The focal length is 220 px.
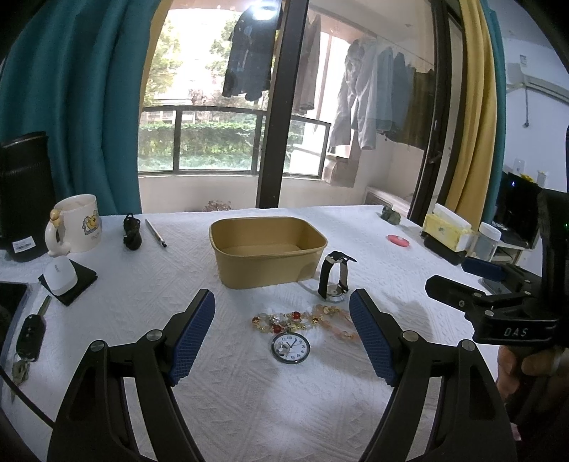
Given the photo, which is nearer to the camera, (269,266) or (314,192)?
(269,266)

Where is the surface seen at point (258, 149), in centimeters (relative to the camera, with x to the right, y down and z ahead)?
(-21.9, -77.6, 192.9)

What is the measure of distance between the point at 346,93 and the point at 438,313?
1.616 meters

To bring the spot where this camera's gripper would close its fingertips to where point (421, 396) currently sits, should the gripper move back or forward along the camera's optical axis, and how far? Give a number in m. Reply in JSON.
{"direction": "back", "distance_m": 0.090}

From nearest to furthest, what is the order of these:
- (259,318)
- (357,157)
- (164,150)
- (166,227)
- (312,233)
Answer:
(259,318)
(312,233)
(166,227)
(164,150)
(357,157)

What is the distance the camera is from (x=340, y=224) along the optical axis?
1.714ft

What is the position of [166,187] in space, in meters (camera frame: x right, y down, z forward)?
(-0.987, -0.388, 1.674)

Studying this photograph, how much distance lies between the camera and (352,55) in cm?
113.5

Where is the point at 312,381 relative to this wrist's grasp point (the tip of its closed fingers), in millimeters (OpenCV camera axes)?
(29, 104, 38)

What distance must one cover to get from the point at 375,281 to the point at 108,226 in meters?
0.528

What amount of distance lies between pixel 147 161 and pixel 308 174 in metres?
1.620

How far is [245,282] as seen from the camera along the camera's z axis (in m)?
0.275

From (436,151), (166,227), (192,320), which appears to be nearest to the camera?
(192,320)

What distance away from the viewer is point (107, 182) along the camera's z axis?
35.7 cm

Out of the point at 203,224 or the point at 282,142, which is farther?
the point at 282,142

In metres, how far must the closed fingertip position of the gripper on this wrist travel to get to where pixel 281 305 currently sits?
0.144

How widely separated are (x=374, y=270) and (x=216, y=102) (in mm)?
1839

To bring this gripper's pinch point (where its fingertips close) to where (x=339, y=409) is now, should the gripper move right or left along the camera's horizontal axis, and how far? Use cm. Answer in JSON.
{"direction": "right", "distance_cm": 5.2}

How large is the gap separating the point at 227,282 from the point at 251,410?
0.168 meters

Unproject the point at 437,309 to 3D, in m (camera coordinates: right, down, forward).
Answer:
(0.246, 0.120, 0.265)

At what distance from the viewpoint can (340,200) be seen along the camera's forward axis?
7.642 feet

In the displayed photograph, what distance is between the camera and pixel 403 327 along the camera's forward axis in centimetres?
23.6

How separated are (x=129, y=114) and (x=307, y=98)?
987 millimetres

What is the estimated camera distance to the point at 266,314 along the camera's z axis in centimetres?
24.0

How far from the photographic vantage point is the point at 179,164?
174.9 centimetres

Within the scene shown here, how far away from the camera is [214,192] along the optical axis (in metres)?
1.837

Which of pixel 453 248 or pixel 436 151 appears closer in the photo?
pixel 453 248
